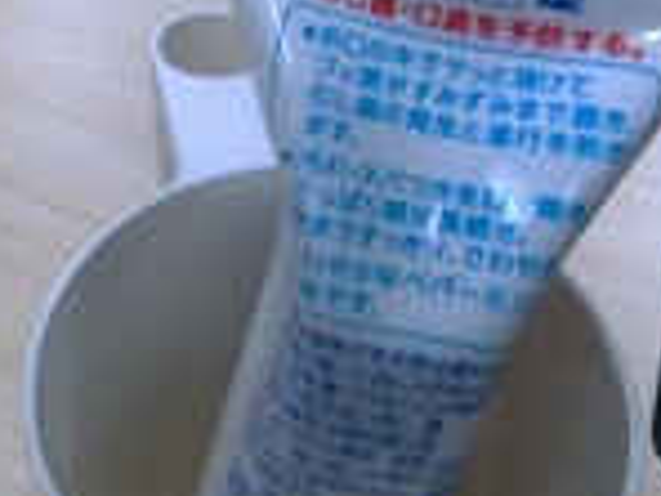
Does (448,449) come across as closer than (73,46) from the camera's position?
Yes

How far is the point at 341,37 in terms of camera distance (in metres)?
0.102

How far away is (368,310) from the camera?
10.6 cm

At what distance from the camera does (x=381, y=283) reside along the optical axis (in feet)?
0.347

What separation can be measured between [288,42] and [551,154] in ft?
0.098

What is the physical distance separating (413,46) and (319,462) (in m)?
0.048

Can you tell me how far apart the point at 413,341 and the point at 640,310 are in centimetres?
17.7

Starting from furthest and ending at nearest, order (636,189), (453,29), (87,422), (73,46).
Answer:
(73,46)
(636,189)
(87,422)
(453,29)

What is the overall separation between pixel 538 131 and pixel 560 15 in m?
0.012

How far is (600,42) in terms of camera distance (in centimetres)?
10.5

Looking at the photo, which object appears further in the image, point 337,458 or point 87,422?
point 87,422

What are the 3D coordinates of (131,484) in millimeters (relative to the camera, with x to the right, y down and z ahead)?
(-36, 42, 170)

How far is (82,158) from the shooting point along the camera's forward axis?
28.5cm

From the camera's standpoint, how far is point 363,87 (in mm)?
103

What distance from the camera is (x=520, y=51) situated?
0.347 ft

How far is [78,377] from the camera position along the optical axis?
0.452 ft

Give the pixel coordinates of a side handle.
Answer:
(203, 64)

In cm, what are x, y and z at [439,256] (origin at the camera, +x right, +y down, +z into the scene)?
(1.1, 0.1, 10.6)
